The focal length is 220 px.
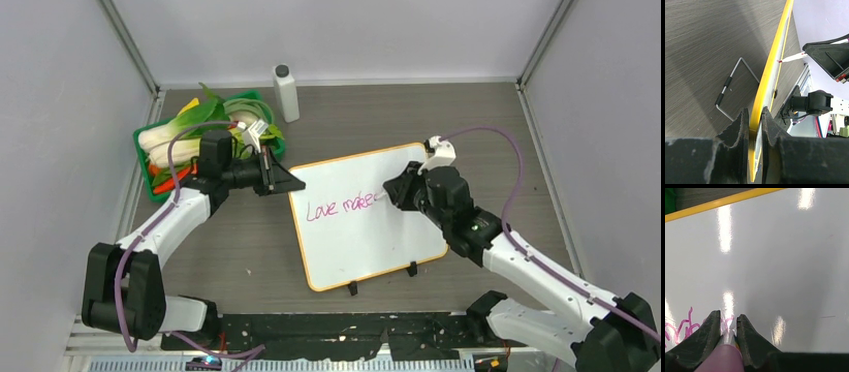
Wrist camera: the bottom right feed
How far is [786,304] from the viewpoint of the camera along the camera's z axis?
185 mm

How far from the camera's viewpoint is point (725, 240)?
0.591 feet

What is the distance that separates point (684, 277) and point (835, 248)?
127mm

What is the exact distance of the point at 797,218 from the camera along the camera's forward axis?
16.8 centimetres

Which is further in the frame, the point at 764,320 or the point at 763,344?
the point at 764,320

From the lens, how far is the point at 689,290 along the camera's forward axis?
197mm

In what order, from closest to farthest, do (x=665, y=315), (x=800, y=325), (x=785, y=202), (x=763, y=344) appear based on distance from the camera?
(x=763, y=344) < (x=785, y=202) < (x=800, y=325) < (x=665, y=315)

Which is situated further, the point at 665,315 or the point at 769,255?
the point at 665,315

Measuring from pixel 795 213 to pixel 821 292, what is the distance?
0.210 ft

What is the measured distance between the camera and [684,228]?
0.183 m

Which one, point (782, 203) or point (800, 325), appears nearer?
point (782, 203)

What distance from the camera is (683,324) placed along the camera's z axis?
0.205 meters

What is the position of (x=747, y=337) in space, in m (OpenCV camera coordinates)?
(-0.005, 0.026, 0.099)

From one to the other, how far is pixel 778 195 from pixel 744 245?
0.044m

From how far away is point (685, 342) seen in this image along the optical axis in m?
0.089

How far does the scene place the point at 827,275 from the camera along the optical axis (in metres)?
0.174

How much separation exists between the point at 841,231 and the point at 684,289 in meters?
0.138

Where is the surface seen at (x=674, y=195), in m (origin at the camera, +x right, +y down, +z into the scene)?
(-0.162, -0.167, 0.422)

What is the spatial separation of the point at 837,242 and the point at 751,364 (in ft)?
0.427

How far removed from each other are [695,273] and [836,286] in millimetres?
116

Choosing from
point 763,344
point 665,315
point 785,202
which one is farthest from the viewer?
point 665,315

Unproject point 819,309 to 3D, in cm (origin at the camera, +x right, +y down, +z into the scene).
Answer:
(5.0, 2.3, 18.0)

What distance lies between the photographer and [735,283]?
18.8cm
